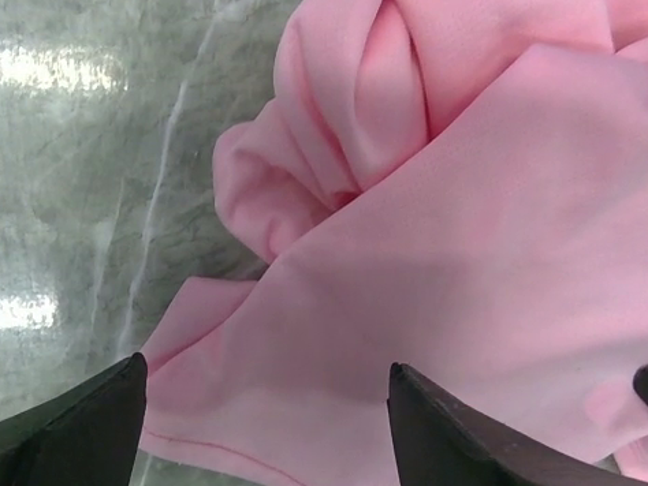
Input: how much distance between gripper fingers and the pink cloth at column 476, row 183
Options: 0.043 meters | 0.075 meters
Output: 0.075 meters
